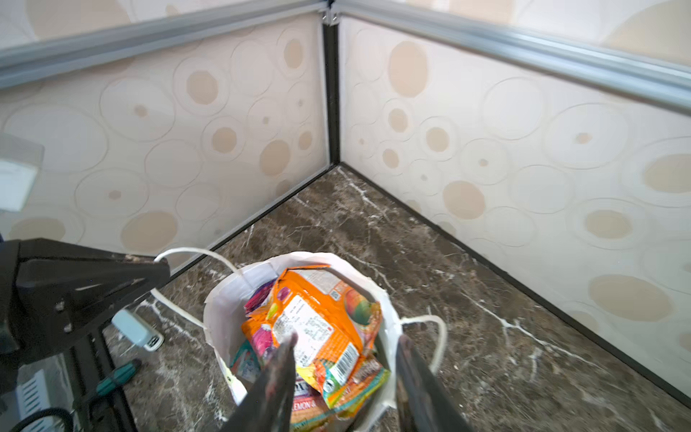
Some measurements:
[INFO] left/right shift for the orange packet @ (x=317, y=317): Left 3 cm
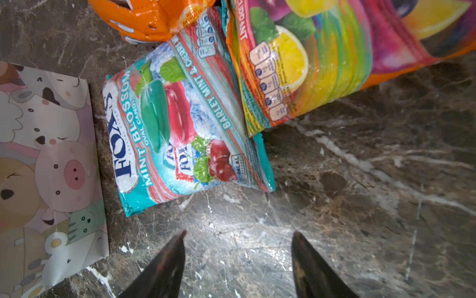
[INFO] left/right shift for the orange packet @ (x=152, y=18): Left 6 cm
